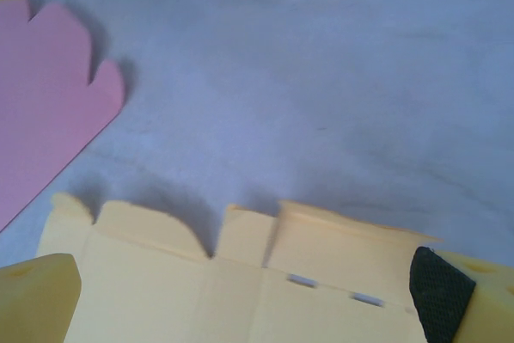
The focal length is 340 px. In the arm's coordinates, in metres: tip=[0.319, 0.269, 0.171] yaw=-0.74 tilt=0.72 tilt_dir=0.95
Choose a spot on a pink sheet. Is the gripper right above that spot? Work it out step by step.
Pink sheet: pixel (37, 111)
Going straight down, the gripper lands at: (268, 246)
Offset right in the picture ≈ -0.206 m
Offset up in the picture ≈ 0.118 m
Picture right, in the arm's axes = (cos(yaw), sin(yaw)) = (cos(-0.74), sin(-0.74)) = (0.738, -0.674)
Picture up, in the arm's axes = (-sin(yaw), cos(yaw)) = (0.674, 0.738)
Move = offset right × picture right + offset up × picture up = -0.206 × (0.738, -0.674) + 0.118 × (0.674, 0.738) = (-0.072, 0.226) m
New position = tip + move = (0.319, 0.269) + (-0.072, 0.226) = (0.247, 0.495) m
Distance to move = √((-0.072)² + 0.226²) = 0.237 m
Lined up (within 0.02 m)? 0.237 ≥ 0.02, so no
